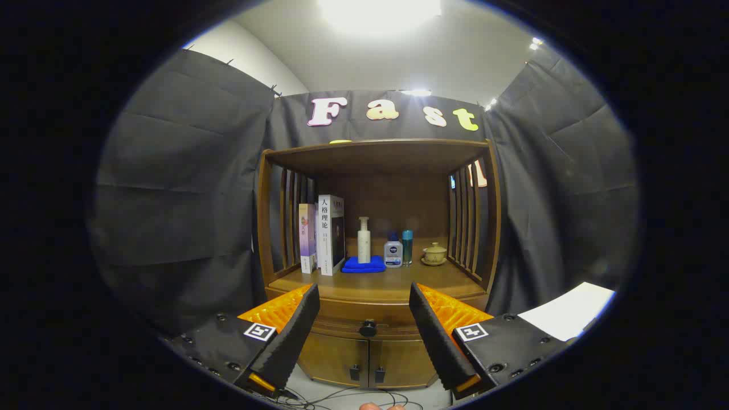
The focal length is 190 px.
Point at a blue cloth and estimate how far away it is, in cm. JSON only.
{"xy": [376, 266], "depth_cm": 54.9}
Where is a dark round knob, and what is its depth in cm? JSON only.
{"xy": [368, 331], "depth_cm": 32.1}
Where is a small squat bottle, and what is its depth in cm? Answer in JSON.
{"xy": [393, 246], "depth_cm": 58.3}
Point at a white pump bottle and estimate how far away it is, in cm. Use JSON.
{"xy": [363, 235], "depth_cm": 61.0}
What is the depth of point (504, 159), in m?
1.05
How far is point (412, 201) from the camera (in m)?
0.70
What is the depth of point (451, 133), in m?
1.21
